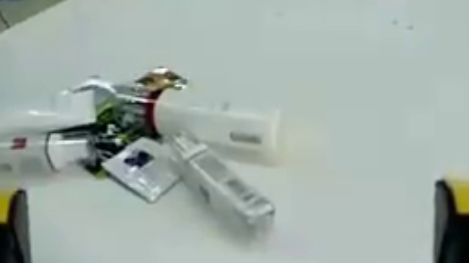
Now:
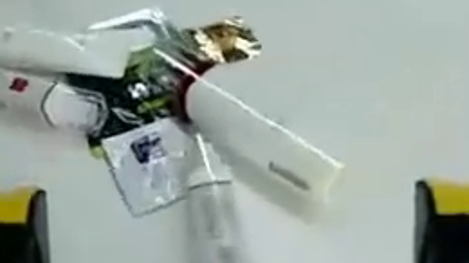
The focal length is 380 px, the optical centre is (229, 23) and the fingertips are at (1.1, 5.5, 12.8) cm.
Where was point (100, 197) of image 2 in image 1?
[116, 200]
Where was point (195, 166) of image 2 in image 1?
[179, 153]
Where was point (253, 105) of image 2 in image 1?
[202, 105]
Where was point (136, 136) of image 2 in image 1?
[125, 154]
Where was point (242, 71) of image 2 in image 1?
[183, 92]
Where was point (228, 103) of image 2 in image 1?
[184, 110]
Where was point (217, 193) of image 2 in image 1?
[206, 155]
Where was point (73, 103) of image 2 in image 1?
[69, 144]
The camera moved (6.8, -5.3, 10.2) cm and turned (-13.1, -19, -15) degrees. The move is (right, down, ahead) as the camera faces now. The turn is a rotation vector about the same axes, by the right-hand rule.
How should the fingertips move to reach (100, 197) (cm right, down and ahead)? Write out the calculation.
In image 1: (116, 200)
Lens distortion: large, but it has little effect on this depth
Corrected for the turn = (116, 200) rotated by (13.1, 19, 15) degrees = (221, 82)
Disparity in x = 221 − 100 = 121 px
Pixels from centre = 221 − 229 = -8 px
Depth = (focal length × move right − pixels from centre × move ahead) ÷ disparity = (380 × 6.8 − (-8) × 10.2) ÷ 121 = (2584 − (-81.6)) ÷ 121 = 2665.6 ÷ 121 = 22.0 cm
Right of the camera ≈ -8.5 cm
Down from the camera ≈ 11.5 cm
From the fingertips = (right, down, depth) − fingertips = (-8.5, 11.5, 22.0) − (1.1, 5.5, 12.8) = (-9.6, 6.0, 9.2) cm
Between the fingers? no
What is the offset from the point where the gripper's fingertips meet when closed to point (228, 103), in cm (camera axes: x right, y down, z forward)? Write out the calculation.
In image 1: (184, 110)
Lens distortion: small
Corrected for the turn = (184, 110) rotated by (13.1, 19, 15) degrees = (301, 24)
Disparity in y = 24 − 103 = -79 px
Pixels from centre = 24 − 23 = 1 px
Depth = (focal length × move down − pixels from centre × move ahead) ÷ disparity = (380 × (-5.3) − 1 × 10.2) ÷ (-79) = (-2014 − 10.2) ÷ (-79) = -2024.2 ÷ (-79) = 25.6 cm
Right of the camera ≈ 0.0 cm
Down from the camera ≈ 5.6 cm
From the fingertips = (right, down, depth) − fingertips = (0.0, 5.6, 25.6) − (1.1, 5.5, 12.8) = (-1.1, 0.1, 12.8) cm
Between the fingers? no
